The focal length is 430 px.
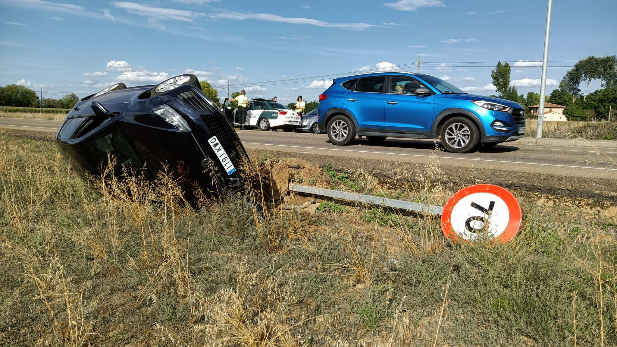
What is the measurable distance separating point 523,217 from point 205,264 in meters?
2.99

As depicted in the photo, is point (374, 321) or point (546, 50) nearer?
point (374, 321)

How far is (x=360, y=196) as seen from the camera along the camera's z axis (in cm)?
497

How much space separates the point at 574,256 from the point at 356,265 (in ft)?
5.26

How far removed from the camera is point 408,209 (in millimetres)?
4512

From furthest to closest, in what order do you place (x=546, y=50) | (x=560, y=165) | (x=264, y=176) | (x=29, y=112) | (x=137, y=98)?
(x=29, y=112) > (x=546, y=50) > (x=560, y=165) > (x=264, y=176) > (x=137, y=98)

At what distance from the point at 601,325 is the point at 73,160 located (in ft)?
16.1

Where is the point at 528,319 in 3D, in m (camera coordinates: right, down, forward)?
(1.38, 0.92, 2.67)

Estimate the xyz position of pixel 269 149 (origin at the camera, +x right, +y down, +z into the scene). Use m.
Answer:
(-0.91, -0.58, 10.05)

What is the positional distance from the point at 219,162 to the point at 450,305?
8.37 feet

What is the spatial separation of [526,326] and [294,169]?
4655 mm

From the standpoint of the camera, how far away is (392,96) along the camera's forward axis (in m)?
10.0

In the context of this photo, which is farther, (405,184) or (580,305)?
(405,184)

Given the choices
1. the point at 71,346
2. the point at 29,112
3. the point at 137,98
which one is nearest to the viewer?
the point at 71,346

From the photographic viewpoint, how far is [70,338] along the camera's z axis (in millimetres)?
2609

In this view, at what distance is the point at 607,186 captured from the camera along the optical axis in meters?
5.30

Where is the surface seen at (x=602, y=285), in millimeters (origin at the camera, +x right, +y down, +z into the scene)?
(2077, 792, 3010)

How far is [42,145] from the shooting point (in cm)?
1155

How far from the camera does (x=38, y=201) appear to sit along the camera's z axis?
565 cm

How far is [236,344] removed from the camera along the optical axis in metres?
2.50

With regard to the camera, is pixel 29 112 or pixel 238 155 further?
pixel 29 112

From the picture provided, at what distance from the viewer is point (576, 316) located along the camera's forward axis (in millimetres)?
2607

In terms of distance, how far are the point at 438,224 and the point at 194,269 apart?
2.26 m
